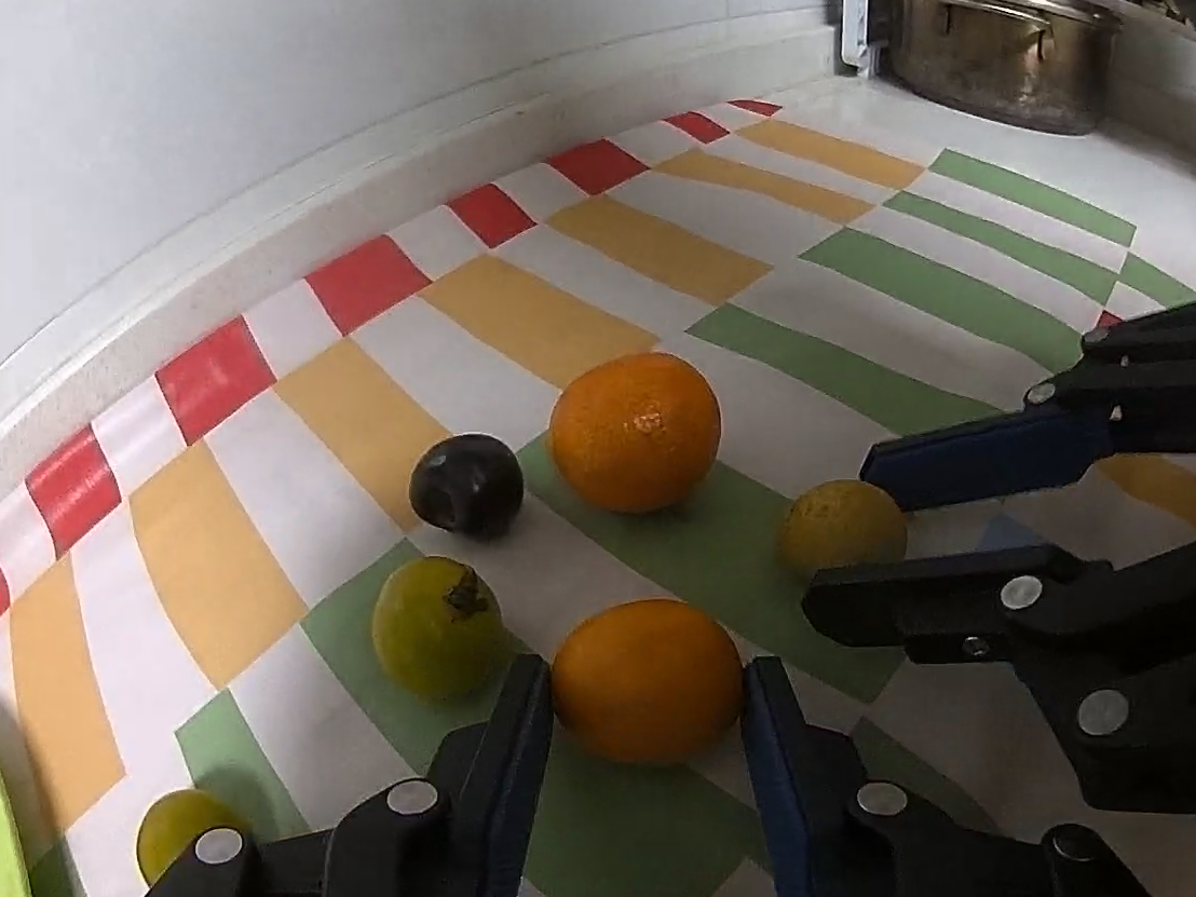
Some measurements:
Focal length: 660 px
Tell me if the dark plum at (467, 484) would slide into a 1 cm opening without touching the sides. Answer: No.
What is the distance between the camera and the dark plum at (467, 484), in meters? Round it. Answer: Approx. 0.15 m.
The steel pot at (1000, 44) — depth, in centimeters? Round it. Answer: Approx. 33 cm.
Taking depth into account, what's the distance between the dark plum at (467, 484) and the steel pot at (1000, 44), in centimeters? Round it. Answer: Approx. 46 cm.
